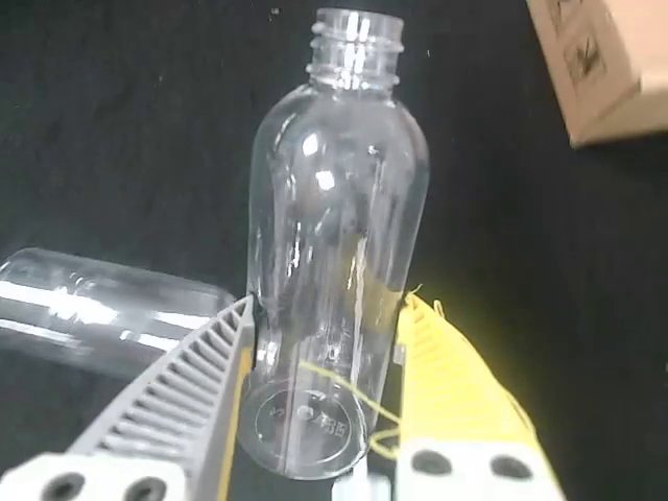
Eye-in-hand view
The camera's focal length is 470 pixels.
Straight-line distance, the surface at (370, 370) to the uncapped bottle @ (338, 199), in cm? Answer: 5.0 cm
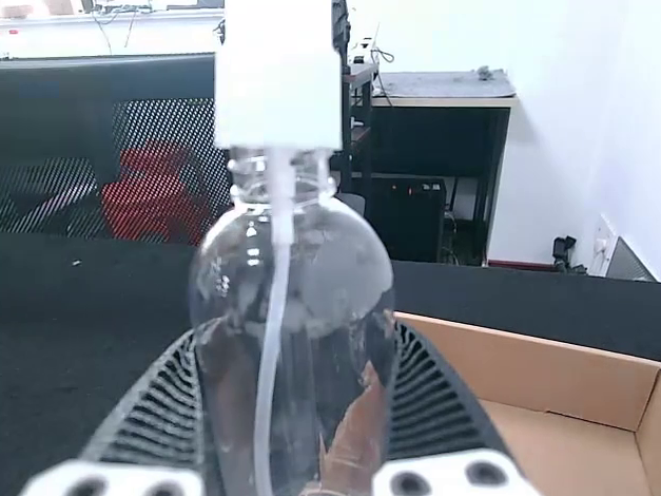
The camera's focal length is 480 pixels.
Straight-line distance, the surface at (473, 368) to the surface at (506, 142), in cm? Answer: 148.5 cm
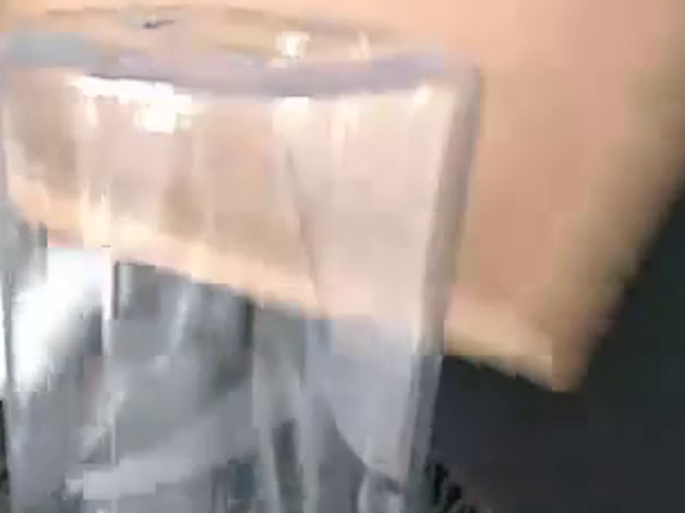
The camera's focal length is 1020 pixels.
Straight-line distance, the surface at (614, 320) to the surface at (611, 482), in cm? Answer: 3.9 cm
